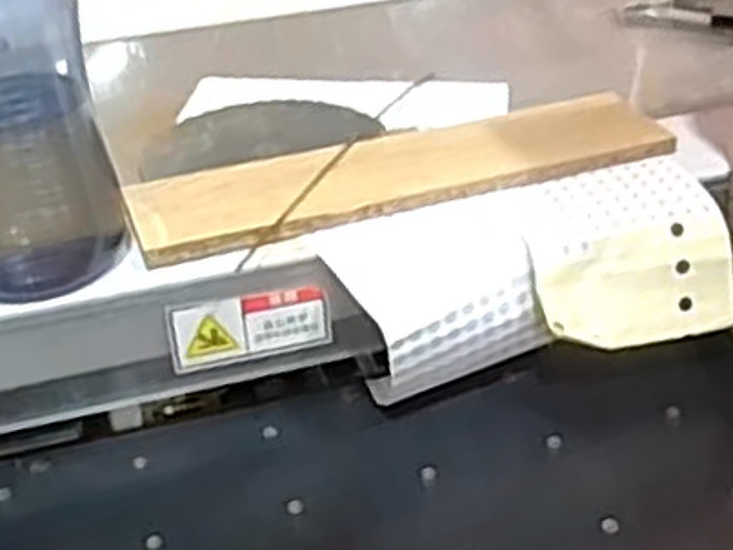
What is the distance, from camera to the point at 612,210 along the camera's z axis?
710 millimetres

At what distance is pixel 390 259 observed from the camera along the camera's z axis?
2.246 feet

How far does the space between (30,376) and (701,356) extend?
443 mm

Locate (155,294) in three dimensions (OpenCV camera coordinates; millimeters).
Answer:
(-124, 11, 654)

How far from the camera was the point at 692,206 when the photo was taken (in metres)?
0.712

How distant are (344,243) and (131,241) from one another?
132mm

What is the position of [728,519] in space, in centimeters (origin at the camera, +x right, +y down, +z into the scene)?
(20.7, 13.9, 63.0)

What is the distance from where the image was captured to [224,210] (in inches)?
27.38

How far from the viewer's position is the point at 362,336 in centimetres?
69.7

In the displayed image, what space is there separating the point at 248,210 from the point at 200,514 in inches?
7.36

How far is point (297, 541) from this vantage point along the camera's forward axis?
62.6cm

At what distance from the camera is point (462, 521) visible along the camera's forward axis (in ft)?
2.084

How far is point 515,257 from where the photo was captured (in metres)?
0.689

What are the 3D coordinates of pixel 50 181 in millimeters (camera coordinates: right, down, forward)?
(-175, -52, 612)

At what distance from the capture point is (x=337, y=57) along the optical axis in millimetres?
956
